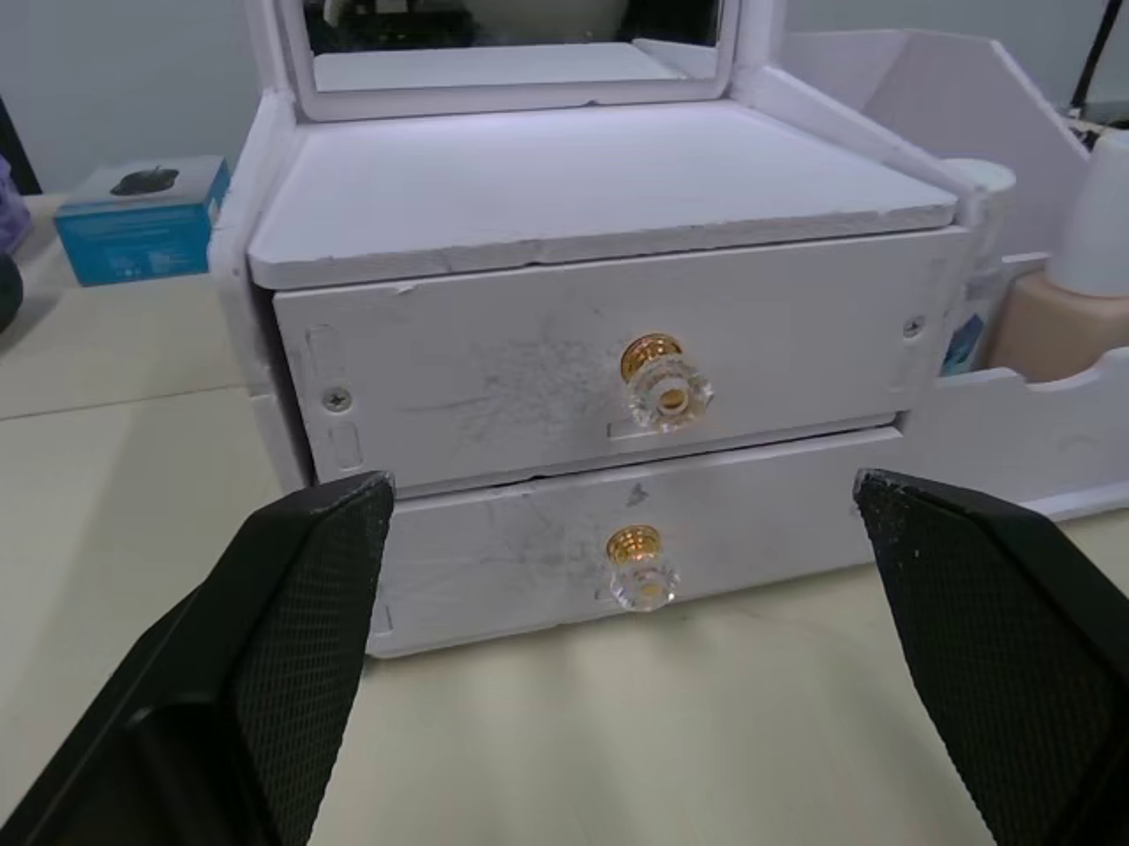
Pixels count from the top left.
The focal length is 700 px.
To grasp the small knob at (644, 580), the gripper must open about 0.7 in.
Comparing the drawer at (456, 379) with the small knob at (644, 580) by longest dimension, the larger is the drawer.
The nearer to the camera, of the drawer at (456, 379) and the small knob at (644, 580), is the drawer.
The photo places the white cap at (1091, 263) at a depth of 8.6 in.
